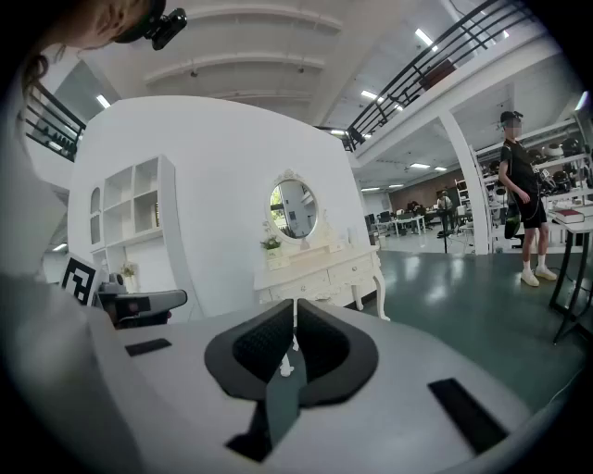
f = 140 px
1. How far back from the lens is point [307, 296]?
About 847 millimeters
2. Does point [211, 202] fall at a range of less than 1700 millimeters from the camera?
Yes
3. Is point [328, 317] or point [407, 217] the nearer one?
Point [328, 317]
